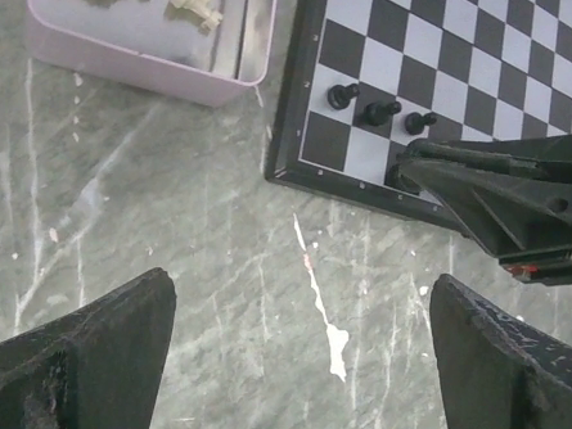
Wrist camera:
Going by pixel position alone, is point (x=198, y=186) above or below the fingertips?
above
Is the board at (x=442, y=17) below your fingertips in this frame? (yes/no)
no
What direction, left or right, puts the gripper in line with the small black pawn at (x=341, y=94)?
right
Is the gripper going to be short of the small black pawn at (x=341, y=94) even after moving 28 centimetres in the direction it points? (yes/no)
no
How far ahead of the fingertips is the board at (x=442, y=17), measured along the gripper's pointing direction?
about 28.9 centimetres
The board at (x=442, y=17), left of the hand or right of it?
right
